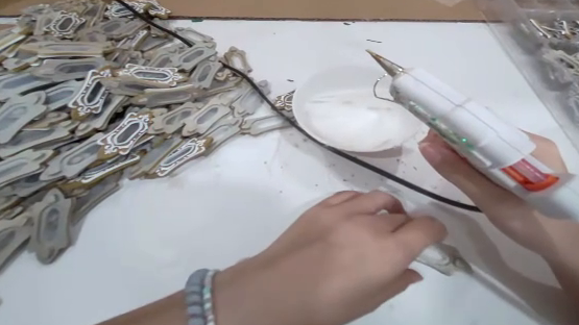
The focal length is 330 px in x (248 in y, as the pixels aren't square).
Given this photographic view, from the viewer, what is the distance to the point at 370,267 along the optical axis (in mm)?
211

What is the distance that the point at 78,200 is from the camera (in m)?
0.293

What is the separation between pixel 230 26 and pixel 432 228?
1.176 ft

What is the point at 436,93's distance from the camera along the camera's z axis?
14.8 centimetres

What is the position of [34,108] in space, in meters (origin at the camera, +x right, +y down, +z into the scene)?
(-0.186, -0.055, 0.259)

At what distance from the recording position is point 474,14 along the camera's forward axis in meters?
0.381

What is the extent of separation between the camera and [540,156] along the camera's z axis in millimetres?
168

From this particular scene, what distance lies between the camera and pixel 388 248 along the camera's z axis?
0.696 ft

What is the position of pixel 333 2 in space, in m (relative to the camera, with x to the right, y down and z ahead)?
(0.061, -0.291, 0.394)

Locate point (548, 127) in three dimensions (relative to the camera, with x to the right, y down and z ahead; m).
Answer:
(0.271, -0.044, 0.321)

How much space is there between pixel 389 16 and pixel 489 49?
143mm

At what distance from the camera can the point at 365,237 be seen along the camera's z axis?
21.7 centimetres

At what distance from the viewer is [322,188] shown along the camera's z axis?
11.88 inches

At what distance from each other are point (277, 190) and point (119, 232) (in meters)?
0.119

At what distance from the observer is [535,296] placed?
10.73 inches
